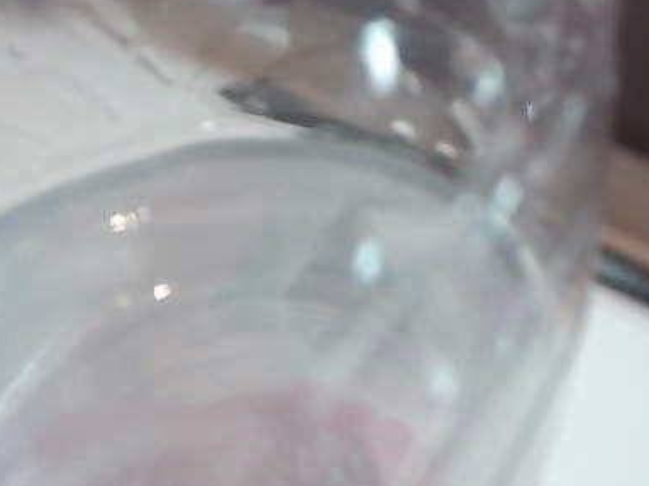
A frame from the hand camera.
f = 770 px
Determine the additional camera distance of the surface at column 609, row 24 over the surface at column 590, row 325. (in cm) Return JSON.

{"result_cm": 8}

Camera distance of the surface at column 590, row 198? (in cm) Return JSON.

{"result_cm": 54}

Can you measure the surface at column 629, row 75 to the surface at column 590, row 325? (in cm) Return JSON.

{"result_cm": 20}

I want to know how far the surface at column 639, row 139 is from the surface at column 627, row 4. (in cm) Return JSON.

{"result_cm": 10}

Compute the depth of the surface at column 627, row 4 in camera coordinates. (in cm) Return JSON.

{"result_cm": 53}

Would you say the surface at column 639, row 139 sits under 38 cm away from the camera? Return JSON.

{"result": false}

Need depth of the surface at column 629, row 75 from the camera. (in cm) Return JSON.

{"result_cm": 55}

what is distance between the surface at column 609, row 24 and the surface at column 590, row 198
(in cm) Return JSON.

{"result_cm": 12}

